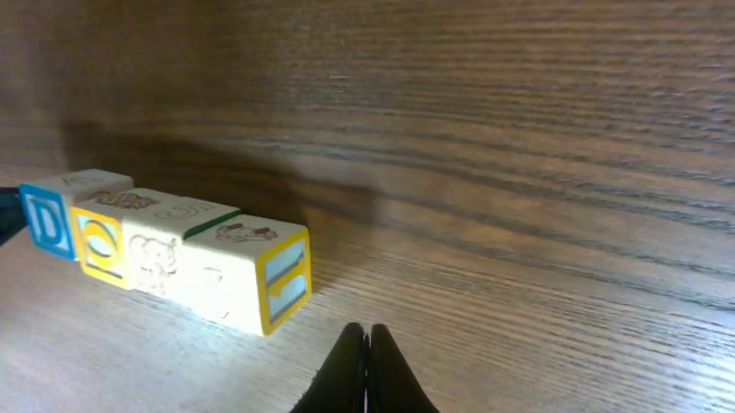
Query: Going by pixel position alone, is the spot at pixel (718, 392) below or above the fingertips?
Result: Below.
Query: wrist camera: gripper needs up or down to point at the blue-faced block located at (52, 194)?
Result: up
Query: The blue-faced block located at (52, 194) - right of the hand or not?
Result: No.
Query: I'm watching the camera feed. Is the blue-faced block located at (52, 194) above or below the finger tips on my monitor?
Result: Above.
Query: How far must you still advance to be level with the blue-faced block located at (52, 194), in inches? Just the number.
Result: 2.5
